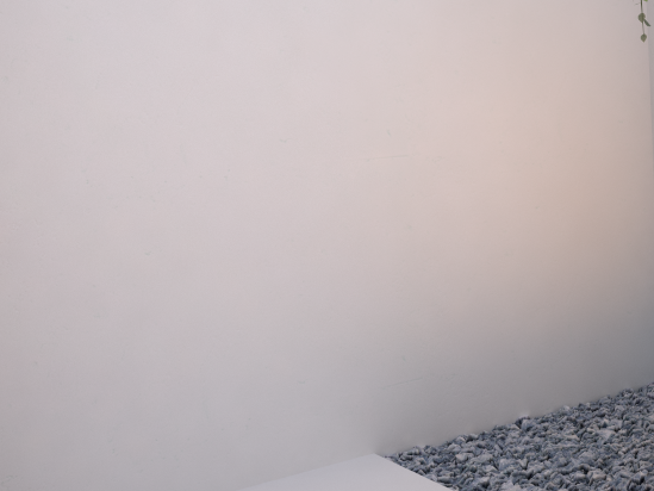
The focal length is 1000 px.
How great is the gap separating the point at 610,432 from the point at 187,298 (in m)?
1.64

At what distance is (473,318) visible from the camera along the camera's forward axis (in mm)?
4098

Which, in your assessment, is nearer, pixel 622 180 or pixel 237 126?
pixel 237 126

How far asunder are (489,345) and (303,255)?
889mm

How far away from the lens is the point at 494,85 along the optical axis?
160 inches

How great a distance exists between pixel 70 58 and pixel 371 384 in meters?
1.54

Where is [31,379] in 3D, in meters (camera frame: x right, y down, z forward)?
(-0.86, 0.41, 3.49)

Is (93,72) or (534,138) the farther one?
(534,138)

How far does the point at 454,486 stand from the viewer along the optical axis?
11.6 ft

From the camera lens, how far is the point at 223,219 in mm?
3689

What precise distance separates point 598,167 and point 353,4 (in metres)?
1.30

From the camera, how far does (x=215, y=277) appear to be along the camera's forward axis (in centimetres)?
369

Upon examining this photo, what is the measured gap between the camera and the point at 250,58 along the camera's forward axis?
12.1ft

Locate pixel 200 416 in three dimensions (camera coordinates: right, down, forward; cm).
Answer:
(-39, 58, 370)

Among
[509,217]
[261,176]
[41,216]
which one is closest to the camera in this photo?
[41,216]

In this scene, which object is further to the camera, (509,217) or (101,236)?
(509,217)

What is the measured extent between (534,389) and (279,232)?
1.31m

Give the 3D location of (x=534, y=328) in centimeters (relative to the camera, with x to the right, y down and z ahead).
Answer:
(87, 36, 422)

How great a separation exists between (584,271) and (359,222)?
109 cm

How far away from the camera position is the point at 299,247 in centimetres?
380

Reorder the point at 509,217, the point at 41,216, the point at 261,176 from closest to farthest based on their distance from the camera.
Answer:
the point at 41,216 → the point at 261,176 → the point at 509,217

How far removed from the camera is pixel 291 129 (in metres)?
3.76

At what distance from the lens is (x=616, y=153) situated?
4341mm
